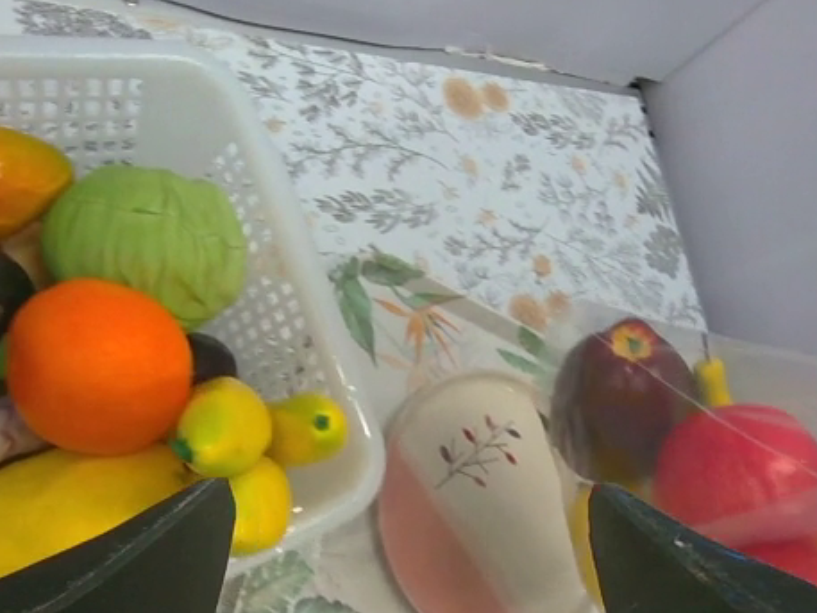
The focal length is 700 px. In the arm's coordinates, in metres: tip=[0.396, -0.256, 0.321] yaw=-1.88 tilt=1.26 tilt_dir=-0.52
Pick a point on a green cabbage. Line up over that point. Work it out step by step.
Green cabbage: at (152, 231)
Where the gripper would land: (125, 586)
Offset right in the image ~ -0.031 m, ignoring height (the point only appears right of the landing spot because of the viewpoint)
Offset up in the image ~ 0.149 m
Image right, in the arm's axes = (cos(yaw), sin(yaw)) = (cos(-1.88), sin(-1.88)) = (-0.304, -0.953)
Image up, in the arm's axes = (-sin(yaw), cos(yaw)) = (0.953, -0.304)
Move = offset right * image right + offset up * image up = -0.031 * (-0.304, -0.953) + 0.149 * (0.953, -0.304) = (0.151, -0.016) m
Goal = tip + move = (0.396, -0.256) + (0.151, -0.016) = (0.547, -0.272) m
Distance to move = sqrt(0.151**2 + (-0.016)**2) = 0.152 m
Lined up before the move (within 0.02 m)? 0.152 >= 0.02, so no
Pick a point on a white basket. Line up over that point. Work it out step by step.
White basket: at (109, 100)
Where the gripper would land: (125, 586)
Offset right in the image ~ -0.056 m
Offset up in the image ~ 0.238 m
Image right, in the arm's axes = (cos(yaw), sin(yaw)) = (cos(-1.88), sin(-1.88)) = (-0.304, -0.953)
Image up, in the arm's axes = (-sin(yaw), cos(yaw)) = (0.953, -0.304)
Move = offset right * image right + offset up * image up = -0.056 * (-0.304, -0.953) + 0.238 * (0.953, -0.304) = (0.244, -0.019) m
Goal = tip + move = (0.396, -0.256) + (0.244, -0.019) = (0.640, -0.275) m
Distance to move = sqrt(0.244**2 + (-0.019)**2) = 0.245 m
Lined up before the move (within 0.02 m)? 0.245 >= 0.02, so no
